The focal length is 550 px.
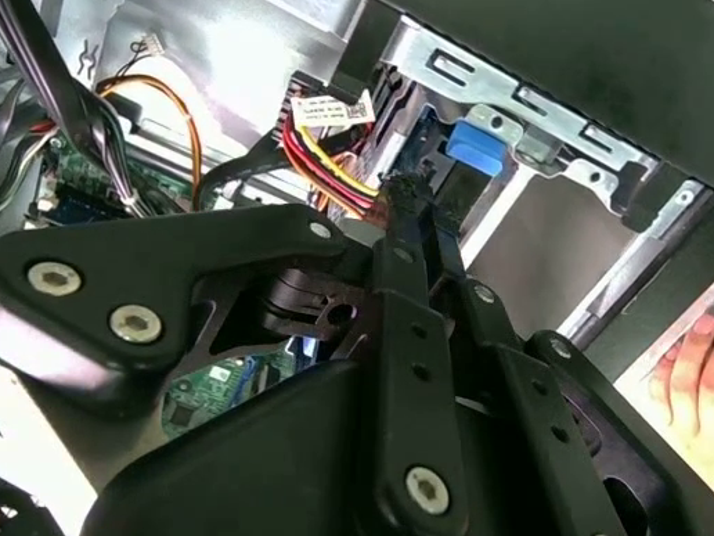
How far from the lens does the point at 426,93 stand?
168mm

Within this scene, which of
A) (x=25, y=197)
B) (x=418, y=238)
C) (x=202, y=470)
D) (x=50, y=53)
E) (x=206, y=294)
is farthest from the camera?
(x=25, y=197)

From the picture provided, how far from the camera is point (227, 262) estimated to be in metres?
0.090

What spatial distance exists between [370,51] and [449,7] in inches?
0.85

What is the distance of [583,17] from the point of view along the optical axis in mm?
126

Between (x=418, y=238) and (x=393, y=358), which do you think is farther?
(x=418, y=238)

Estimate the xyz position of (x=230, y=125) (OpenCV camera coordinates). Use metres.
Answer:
(-0.073, -0.082, 0.316)

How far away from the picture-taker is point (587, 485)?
7.6 centimetres

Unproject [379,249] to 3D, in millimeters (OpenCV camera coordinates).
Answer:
(5, -4, 116)

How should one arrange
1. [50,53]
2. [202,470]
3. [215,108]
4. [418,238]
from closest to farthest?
1. [202,470]
2. [418,238]
3. [50,53]
4. [215,108]

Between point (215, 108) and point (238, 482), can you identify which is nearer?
point (238, 482)

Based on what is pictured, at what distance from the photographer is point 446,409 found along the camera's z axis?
3.05 inches

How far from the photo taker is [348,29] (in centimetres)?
13.4

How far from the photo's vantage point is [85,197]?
32.3 centimetres

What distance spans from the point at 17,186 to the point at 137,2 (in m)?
0.127

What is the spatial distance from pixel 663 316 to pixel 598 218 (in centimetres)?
5.8

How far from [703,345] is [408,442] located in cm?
38.6

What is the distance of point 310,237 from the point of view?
0.108m

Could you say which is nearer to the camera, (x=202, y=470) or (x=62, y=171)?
(x=202, y=470)

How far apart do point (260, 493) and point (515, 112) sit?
0.117 m

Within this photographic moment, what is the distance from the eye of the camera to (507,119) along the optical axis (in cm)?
15.3

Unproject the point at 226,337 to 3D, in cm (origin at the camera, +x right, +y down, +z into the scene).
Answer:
(-2.5, 1.3, 10.4)
